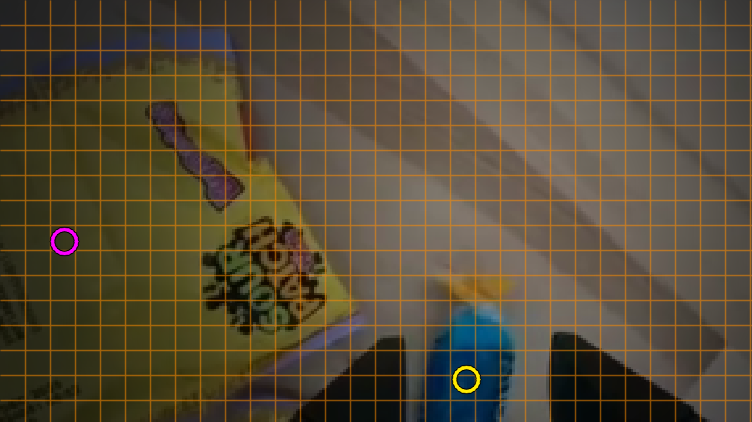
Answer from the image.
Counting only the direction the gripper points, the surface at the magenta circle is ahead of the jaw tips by 13 millimetres.
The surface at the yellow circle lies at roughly 131 millimetres from the camera.
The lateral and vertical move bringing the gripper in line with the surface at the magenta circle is 76 millimetres to the left and 17 millimetres up.
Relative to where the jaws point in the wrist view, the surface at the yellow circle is 16 millimetres down.
